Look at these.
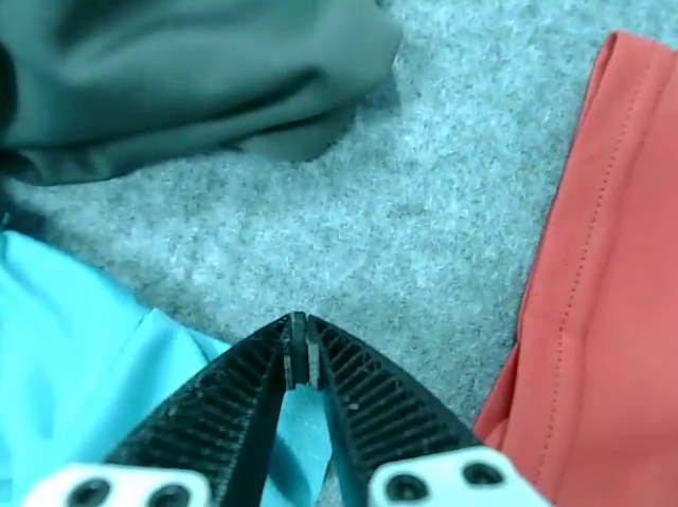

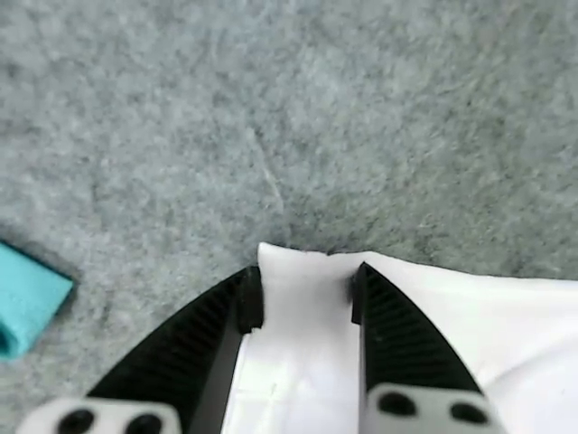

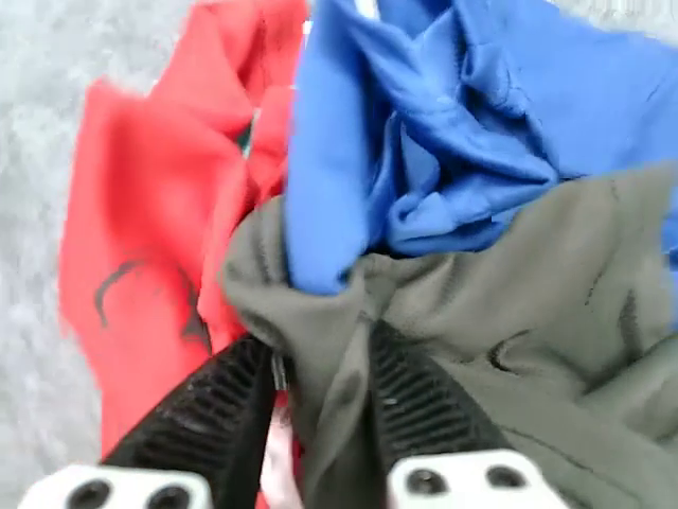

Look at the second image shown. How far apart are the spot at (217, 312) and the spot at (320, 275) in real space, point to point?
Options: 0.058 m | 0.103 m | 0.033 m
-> 0.033 m
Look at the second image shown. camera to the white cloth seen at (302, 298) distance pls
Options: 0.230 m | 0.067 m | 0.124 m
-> 0.124 m
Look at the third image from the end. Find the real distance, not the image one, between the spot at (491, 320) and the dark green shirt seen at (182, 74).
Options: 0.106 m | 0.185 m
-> 0.106 m
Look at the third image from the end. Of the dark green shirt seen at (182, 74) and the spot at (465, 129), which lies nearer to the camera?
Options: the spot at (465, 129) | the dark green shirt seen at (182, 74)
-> the dark green shirt seen at (182, 74)
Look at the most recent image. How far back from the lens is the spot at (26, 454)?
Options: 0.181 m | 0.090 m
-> 0.181 m
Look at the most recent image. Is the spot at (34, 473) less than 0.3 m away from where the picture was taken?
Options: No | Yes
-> Yes
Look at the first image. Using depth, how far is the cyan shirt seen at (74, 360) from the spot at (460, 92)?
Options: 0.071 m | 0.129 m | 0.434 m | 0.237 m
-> 0.129 m
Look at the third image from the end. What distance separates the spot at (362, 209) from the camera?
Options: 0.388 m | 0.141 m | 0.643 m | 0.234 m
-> 0.141 m
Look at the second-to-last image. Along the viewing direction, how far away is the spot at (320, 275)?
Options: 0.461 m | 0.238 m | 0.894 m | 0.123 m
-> 0.123 m
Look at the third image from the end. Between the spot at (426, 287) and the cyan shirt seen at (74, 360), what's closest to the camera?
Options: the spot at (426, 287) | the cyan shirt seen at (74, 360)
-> the cyan shirt seen at (74, 360)
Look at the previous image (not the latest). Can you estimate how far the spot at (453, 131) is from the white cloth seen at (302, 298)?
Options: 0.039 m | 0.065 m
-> 0.065 m
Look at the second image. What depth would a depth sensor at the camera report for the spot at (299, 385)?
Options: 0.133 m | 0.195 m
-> 0.133 m
